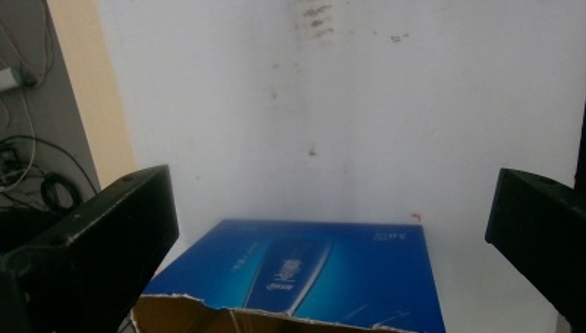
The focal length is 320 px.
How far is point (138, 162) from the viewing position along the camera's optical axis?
1.417 ft

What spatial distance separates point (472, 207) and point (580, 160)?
10.3 cm

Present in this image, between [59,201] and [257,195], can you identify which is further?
[59,201]

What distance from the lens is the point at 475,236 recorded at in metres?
0.339

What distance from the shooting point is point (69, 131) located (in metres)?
1.320

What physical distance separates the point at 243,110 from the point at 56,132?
134.6 centimetres

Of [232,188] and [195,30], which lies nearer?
[195,30]

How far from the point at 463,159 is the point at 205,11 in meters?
0.317

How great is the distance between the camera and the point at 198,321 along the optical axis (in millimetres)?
354

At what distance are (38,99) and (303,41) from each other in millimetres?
1445

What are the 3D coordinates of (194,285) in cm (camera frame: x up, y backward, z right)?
(-10.3, -27.8, -8.6)

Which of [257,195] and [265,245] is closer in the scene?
[265,245]

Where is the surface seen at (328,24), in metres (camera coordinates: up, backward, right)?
(0.143, -0.319, 0.036)

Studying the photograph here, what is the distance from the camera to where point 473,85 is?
0.300m

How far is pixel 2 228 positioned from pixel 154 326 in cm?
164.8

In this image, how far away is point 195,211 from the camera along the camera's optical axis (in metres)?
0.430

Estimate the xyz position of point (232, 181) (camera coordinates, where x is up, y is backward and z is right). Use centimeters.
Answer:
(-1.8, -40.1, -7.6)

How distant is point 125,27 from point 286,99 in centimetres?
21.5

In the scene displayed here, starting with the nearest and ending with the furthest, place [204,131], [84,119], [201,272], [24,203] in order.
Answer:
[201,272]
[204,131]
[84,119]
[24,203]

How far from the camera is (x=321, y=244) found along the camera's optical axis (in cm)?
33.1

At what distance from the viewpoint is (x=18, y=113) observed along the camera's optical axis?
136.0 cm

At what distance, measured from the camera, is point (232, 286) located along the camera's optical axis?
27.1 centimetres

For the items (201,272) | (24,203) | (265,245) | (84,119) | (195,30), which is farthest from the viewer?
(24,203)
